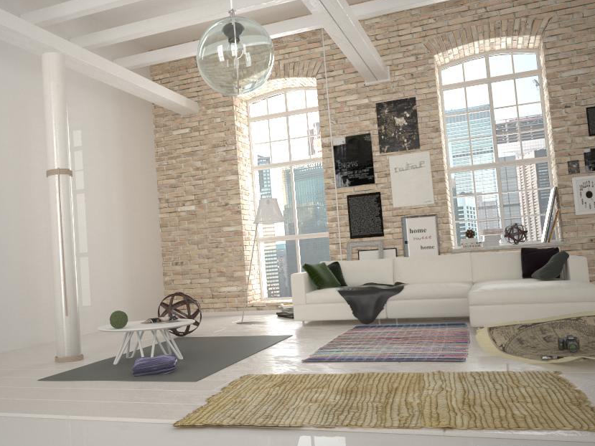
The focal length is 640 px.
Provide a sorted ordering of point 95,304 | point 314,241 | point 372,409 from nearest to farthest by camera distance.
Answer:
point 372,409 < point 95,304 < point 314,241

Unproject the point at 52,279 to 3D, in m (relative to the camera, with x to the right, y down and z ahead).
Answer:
(-3.22, 0.74, 8.08)

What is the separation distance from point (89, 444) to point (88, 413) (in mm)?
651

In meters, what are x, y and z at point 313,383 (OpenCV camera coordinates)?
(0.10, 1.09, 4.37)

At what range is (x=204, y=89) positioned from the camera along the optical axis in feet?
35.8

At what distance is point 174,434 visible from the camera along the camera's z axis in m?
3.30

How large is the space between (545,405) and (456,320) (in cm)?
438

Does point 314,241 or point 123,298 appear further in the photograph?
point 314,241

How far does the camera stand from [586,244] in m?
9.23

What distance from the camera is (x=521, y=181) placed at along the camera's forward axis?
10.1 metres

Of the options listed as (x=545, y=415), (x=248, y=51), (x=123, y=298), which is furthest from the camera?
(x=123, y=298)

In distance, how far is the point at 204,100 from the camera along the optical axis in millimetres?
10910

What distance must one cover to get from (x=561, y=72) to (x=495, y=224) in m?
2.32

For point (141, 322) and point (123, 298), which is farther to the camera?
point (123, 298)

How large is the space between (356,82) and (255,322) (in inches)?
160

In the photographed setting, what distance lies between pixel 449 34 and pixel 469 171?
208 cm

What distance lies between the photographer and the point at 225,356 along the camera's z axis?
5.84m

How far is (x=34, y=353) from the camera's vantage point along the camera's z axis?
678 centimetres

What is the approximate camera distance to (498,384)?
4102 mm

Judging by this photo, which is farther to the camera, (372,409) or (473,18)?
(473,18)

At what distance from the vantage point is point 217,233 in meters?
10.8

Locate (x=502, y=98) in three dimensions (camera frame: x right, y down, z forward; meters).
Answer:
(3.07, -1.89, 10.25)

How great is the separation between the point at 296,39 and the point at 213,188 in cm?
279
